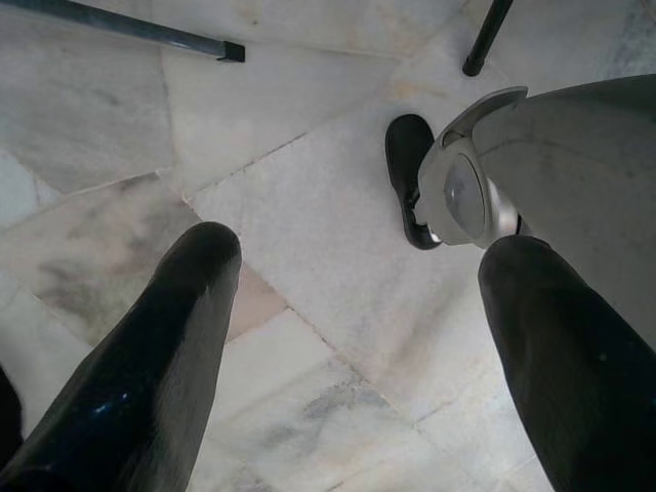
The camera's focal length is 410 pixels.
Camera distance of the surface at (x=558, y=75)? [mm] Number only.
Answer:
508
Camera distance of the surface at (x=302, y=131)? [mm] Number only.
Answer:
538
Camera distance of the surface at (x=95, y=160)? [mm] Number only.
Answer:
540
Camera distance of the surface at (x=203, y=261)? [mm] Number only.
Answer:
83
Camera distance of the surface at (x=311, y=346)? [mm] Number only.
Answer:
597
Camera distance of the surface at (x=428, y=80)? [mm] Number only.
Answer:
521
